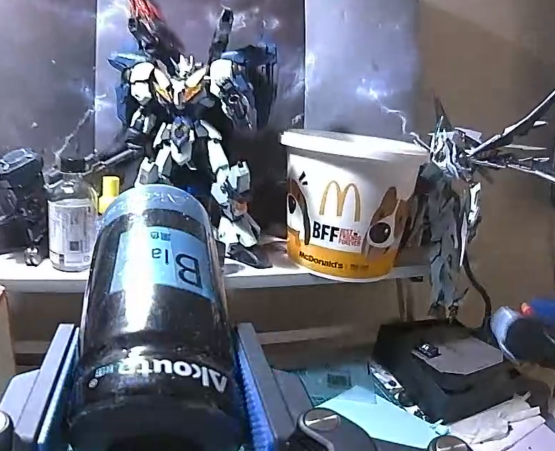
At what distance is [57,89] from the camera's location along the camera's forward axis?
0.444m

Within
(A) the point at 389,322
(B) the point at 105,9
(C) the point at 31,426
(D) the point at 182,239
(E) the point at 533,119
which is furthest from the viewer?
(A) the point at 389,322

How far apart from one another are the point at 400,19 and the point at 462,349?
0.426 metres

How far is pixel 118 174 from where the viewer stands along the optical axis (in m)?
0.456

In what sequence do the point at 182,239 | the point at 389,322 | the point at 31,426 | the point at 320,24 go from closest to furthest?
the point at 31,426
the point at 182,239
the point at 320,24
the point at 389,322

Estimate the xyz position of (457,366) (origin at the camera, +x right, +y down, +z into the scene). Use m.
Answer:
(0.227, 0.164, 0.490)

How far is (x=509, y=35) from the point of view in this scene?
0.733 meters

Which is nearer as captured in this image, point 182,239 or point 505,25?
point 182,239

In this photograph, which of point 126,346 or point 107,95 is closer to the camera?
point 126,346

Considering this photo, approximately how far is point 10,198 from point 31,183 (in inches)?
1.24

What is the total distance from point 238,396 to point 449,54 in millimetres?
745

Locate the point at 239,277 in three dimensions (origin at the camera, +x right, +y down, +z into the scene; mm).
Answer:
(-38, 53, 459)

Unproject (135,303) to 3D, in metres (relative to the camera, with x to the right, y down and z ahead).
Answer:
(-0.032, 0.018, 0.096)

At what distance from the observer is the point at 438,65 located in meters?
0.681

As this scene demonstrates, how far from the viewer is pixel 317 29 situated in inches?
22.54

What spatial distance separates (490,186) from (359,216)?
493 mm

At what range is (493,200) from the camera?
81.2 centimetres

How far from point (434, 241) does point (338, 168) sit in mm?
175

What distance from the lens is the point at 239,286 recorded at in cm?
46.2

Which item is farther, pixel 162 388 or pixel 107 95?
pixel 107 95

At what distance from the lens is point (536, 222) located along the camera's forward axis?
35.16 inches

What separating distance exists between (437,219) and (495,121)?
0.377 meters

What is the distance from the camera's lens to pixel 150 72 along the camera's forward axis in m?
0.439
